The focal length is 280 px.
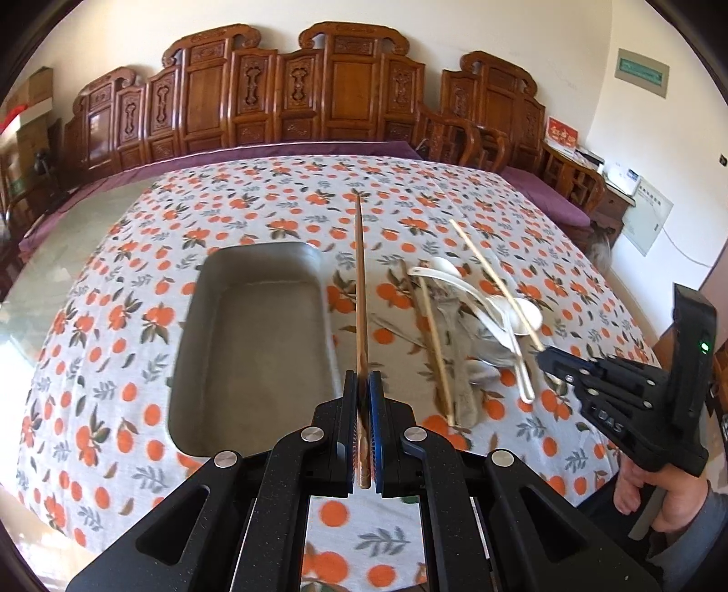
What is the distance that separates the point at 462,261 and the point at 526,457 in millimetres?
273

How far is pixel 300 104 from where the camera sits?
1005mm

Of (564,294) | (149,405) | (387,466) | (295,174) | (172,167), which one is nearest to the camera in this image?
(387,466)

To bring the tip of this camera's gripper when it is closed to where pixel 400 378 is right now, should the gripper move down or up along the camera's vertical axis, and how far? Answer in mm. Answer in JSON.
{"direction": "down", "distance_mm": 27}

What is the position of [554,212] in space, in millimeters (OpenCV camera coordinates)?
(787, -401, 906)

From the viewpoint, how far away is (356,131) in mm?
1125

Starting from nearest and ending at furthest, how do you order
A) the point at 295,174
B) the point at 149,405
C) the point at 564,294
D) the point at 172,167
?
the point at 149,405 → the point at 564,294 → the point at 295,174 → the point at 172,167

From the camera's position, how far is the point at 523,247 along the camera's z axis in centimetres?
44.0

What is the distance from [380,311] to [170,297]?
0.251 metres

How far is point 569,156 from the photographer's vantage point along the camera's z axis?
1134 millimetres

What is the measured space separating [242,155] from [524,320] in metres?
1.135

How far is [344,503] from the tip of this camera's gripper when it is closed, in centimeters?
11.4

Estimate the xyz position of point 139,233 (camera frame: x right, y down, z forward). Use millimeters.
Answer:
(-393, -133, 362)

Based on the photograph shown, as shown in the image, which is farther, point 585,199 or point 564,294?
point 585,199

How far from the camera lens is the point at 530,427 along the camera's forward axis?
0.218 m

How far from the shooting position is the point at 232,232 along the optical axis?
0.373 metres

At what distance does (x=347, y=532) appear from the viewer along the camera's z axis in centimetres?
15.3

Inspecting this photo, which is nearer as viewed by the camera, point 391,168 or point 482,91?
point 391,168

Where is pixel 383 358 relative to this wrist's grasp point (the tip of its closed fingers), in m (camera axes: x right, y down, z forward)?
(0.019, 0.011, 0.129)

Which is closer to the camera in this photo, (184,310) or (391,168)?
(184,310)

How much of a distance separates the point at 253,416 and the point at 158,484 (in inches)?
4.34

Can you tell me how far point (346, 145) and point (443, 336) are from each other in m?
1.093

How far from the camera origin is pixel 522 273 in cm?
38.3

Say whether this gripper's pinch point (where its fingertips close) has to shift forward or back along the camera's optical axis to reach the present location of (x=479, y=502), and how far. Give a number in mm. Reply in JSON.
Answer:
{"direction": "back", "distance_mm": 74}

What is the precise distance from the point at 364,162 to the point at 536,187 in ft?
3.019

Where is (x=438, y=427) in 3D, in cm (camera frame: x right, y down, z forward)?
(6.4, 9.9, 21.7)

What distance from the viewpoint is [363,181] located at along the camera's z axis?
1.758 ft
